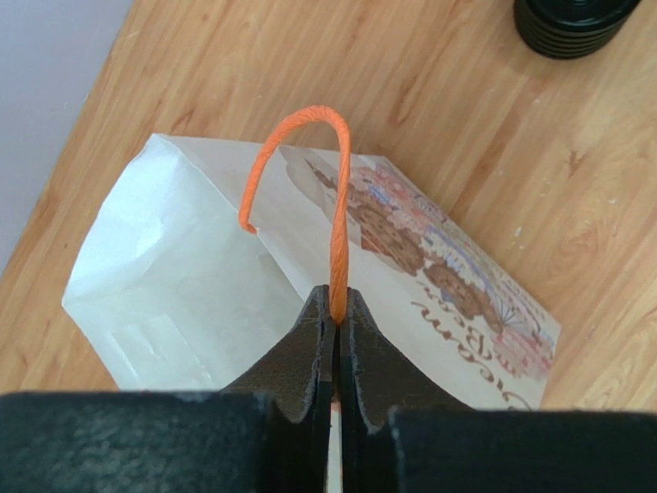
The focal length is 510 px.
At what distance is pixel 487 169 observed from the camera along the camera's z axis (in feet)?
1.469

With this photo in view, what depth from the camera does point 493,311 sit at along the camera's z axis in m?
0.331

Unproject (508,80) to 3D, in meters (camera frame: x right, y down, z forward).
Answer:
(0.161, -0.148, 0.443)

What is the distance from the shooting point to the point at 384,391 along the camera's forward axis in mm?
76

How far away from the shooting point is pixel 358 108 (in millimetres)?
488

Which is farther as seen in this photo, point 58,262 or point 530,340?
point 58,262

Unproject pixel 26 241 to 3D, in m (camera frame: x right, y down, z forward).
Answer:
(-0.368, -0.006, 0.622)

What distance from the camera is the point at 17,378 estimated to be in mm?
626

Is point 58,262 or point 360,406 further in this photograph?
point 58,262

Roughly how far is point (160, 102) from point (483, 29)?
347mm

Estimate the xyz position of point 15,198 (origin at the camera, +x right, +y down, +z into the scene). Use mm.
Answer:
(-364, -55, 591)

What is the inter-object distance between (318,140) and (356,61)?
8.5cm

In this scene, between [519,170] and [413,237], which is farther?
[519,170]

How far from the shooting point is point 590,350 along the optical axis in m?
0.419

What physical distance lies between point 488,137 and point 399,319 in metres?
0.273

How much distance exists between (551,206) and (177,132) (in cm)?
38.9

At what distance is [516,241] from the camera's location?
1.443ft

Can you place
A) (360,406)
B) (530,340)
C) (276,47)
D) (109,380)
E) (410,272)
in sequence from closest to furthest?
(360,406) < (410,272) < (530,340) < (276,47) < (109,380)

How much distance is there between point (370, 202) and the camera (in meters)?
0.343

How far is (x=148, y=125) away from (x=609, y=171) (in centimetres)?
46.8

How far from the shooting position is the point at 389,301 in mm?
244

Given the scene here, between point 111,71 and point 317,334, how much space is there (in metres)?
0.583

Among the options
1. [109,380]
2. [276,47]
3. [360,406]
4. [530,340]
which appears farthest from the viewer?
[109,380]
